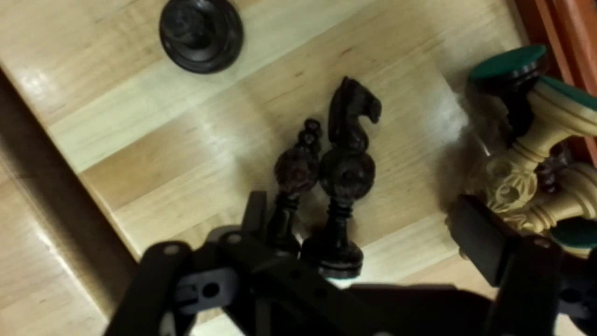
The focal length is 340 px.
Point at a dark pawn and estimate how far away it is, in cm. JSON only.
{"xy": [200, 37], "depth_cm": 13.9}
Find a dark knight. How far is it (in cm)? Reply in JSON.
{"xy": [347, 172], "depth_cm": 15.1}
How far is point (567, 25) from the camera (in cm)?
14.1
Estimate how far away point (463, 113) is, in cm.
16.6
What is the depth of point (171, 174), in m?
0.178
